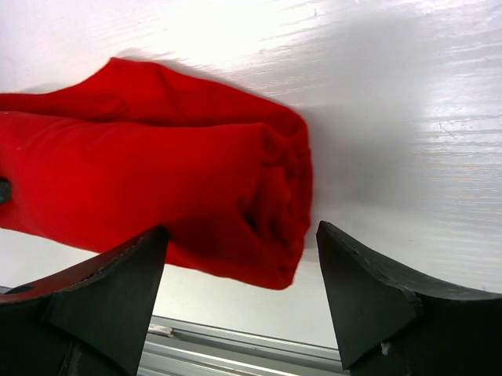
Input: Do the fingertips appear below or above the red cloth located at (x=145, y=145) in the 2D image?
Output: Below
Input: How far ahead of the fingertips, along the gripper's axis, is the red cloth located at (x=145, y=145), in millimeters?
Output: 24 millimeters
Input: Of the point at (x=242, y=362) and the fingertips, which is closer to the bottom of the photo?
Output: The point at (x=242, y=362)
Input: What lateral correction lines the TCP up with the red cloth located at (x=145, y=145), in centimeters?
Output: Left by 4.3 centimeters
